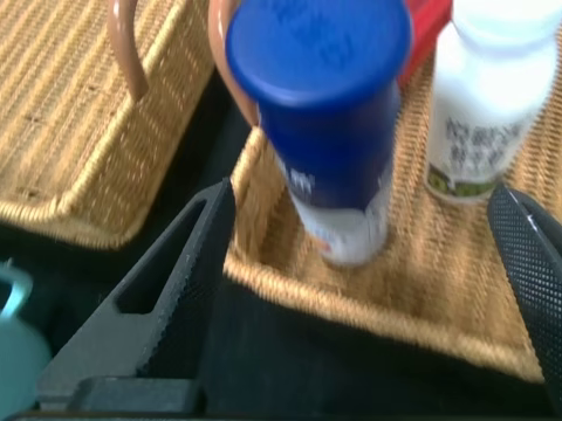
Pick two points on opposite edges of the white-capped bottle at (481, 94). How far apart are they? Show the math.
Real size ≈ 4.9 cm
Opposite edges: (432, 84), (542, 107)
Size in the image = √((542 − 432)² + (107 − 84)²) = 112 px
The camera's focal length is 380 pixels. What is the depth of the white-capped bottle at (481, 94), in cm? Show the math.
Distance from the camera = focal length × real size ÷ size in the image = 380 × 4.9 ÷ 112 = 16.6 cm
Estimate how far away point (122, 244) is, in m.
0.275
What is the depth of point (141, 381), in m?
0.065
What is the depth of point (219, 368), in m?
0.238
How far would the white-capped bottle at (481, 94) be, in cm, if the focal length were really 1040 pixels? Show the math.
Distance from the camera = focal length × real size ÷ size in the image = 1040 × 4.9 ÷ 112 = 45.5 cm
